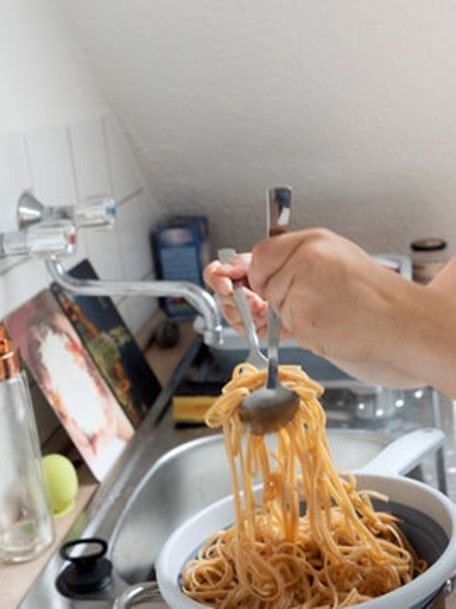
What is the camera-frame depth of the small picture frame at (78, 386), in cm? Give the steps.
Edges: (21, 304), (117, 462)
True span across the line of sight: about 27.1 cm
Span in pixels = sqrt((117 - 21)^2 + (462 - 304)^2) = 185 px
Focal length: about 870 px
Distance from the camera = focal length * true span / span in pixels = 870 * 27.1 / 185 = 127.4 cm
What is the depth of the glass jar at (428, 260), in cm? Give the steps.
Edges: (427, 237), (427, 283)
True span across the line of sight: about 9.4 cm
Span in pixels = 283 - 237 = 46 px
Distance from the camera = focal length * true span / span in pixels = 870 * 9.4 / 46 = 177.8 cm
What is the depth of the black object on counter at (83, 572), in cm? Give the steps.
Edges: (84, 537), (84, 600)
True span across the line of sight: about 7.2 cm
Span in pixels = 600 - 537 = 63 px
Distance from the camera = focal length * true span / span in pixels = 870 * 7.2 / 63 = 99.4 cm
